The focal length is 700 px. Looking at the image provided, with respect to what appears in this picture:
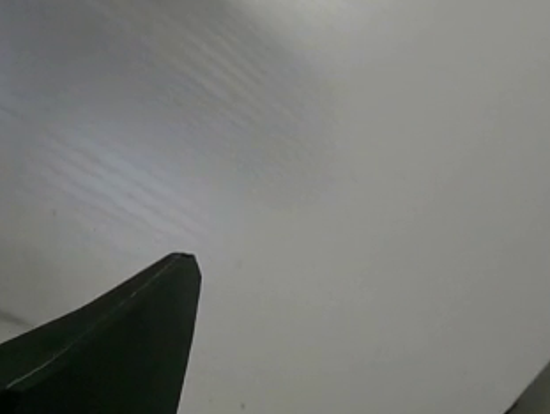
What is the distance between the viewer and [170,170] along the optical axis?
28.1 cm

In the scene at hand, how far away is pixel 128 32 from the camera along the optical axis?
0.251 m

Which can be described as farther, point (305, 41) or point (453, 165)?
point (453, 165)

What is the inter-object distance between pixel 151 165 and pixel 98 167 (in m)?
0.019

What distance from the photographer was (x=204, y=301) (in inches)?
12.43

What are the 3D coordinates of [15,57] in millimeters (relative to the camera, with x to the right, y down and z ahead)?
(-86, -50, 246)

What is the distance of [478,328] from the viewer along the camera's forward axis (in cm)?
37.4

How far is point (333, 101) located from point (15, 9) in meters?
0.119

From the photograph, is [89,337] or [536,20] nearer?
[89,337]

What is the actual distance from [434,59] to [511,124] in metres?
0.057

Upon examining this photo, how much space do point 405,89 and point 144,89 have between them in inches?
4.18

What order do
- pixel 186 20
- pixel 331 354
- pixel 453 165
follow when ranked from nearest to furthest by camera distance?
1. pixel 186 20
2. pixel 453 165
3. pixel 331 354

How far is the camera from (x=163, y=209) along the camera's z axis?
0.288 meters

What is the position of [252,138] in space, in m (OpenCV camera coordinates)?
(-0.009, -0.027, 0.283)

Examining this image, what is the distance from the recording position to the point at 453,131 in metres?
0.307

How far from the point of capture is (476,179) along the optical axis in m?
0.324

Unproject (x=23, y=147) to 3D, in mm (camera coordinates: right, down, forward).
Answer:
(-87, -21, 262)

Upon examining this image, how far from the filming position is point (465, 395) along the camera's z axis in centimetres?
39.8

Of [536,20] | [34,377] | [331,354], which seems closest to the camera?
[34,377]

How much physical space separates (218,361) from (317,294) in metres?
0.054

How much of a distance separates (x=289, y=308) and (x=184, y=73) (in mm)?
125

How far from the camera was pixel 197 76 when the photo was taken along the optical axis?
0.868ft

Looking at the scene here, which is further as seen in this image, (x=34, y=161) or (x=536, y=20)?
(x=536, y=20)
